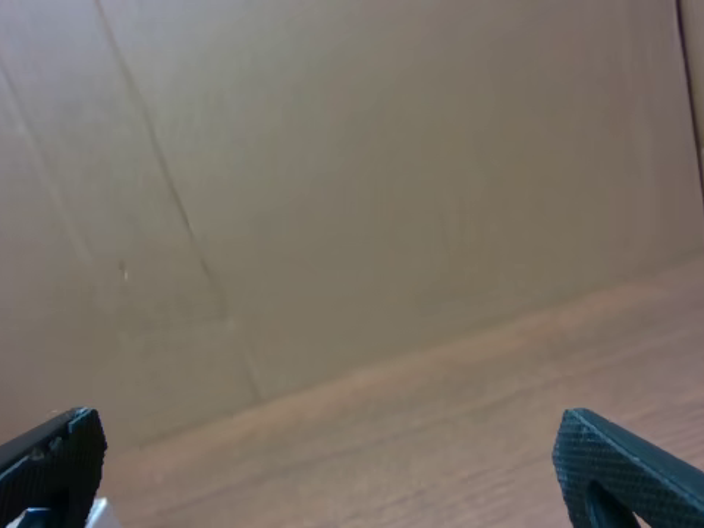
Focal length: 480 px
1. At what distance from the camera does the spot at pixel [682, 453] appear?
38.3 centimetres.
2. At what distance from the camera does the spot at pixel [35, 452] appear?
7.2 centimetres.
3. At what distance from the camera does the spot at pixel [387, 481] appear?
44.7 centimetres.
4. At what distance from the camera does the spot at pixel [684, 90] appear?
62.3 centimetres.
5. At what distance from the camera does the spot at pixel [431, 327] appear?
66.7 centimetres.
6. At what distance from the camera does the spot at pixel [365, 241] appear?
62.4 centimetres.
